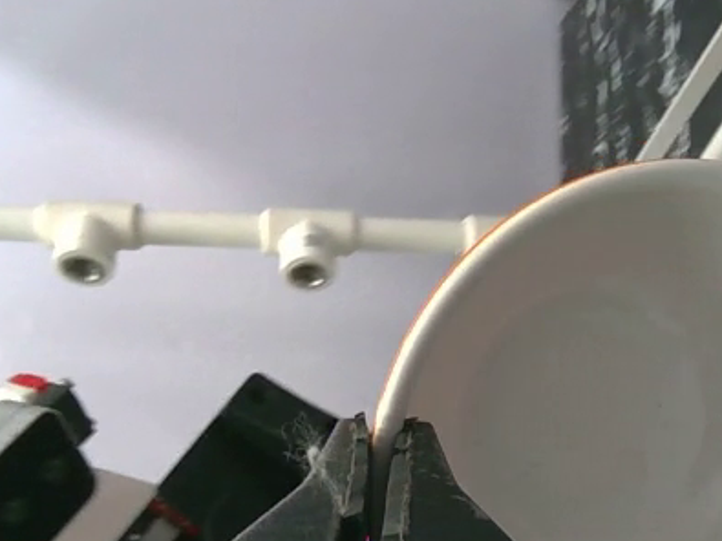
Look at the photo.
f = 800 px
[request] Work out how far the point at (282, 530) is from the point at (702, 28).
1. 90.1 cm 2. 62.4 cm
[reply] 2
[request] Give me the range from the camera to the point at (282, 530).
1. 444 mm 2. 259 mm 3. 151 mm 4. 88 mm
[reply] 4
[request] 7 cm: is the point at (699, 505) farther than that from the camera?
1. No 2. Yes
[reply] 2
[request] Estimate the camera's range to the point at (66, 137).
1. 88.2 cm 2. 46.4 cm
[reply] 1
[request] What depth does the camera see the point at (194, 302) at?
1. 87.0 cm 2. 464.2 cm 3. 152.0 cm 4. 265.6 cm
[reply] 1
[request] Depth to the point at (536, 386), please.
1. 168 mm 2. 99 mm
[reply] 1
